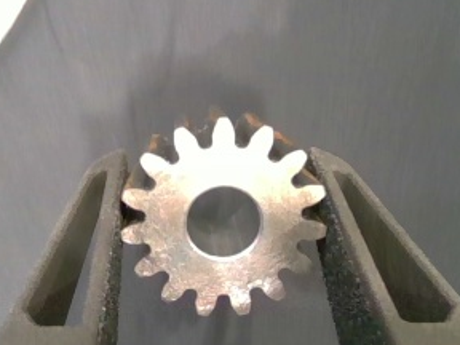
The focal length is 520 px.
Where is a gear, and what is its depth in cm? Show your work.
Location: (226, 165)
Opposite edges: (224, 117), (224, 294)
Span in pixels = 294 − 117 = 177 px
True span ≈ 3.6 cm
Distance = focal length × true span / span in pixels = 520 × 3.6 / 177 = 10.6 cm
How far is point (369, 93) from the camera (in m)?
0.170
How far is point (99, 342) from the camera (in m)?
0.073
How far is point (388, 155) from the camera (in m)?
0.173
